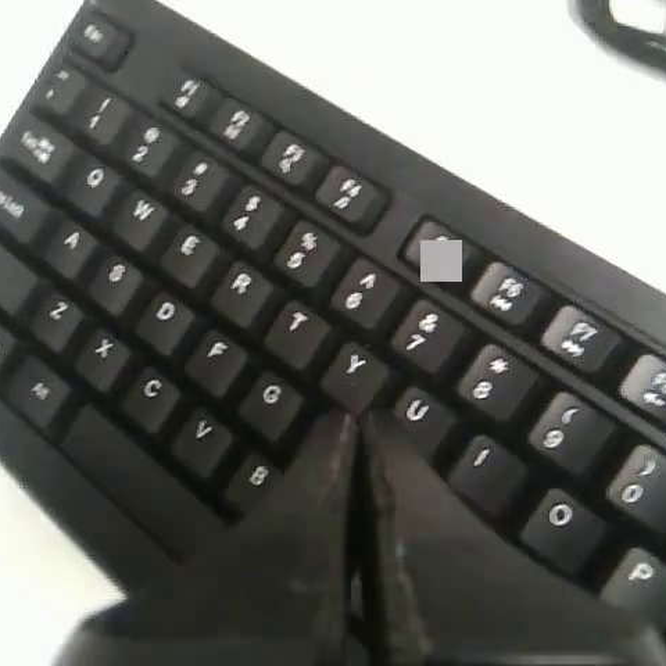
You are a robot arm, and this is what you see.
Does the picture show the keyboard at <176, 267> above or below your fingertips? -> In the picture, the keyboard at <176, 267> is above the fingertips.
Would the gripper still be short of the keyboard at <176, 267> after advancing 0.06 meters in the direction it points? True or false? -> True.
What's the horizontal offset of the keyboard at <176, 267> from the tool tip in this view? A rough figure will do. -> About 0.05 meters to the left, I think.
